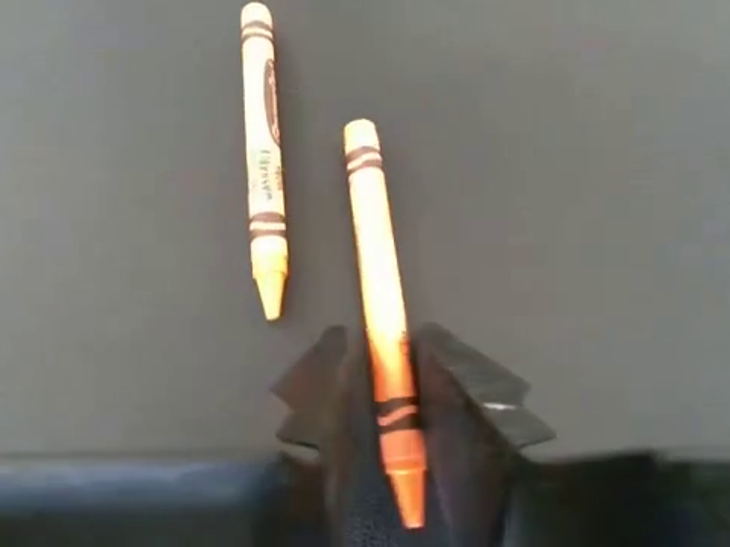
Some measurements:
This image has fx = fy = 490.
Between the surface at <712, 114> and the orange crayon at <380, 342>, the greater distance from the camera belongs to the surface at <712, 114>.
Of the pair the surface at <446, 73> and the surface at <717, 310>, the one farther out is the surface at <446, 73>.
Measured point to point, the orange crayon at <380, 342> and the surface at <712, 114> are 111 millimeters apart.
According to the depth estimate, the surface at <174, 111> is 134 millimeters from the camera.
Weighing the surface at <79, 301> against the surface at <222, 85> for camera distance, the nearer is the surface at <79, 301>.
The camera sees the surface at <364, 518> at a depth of 101 millimeters.
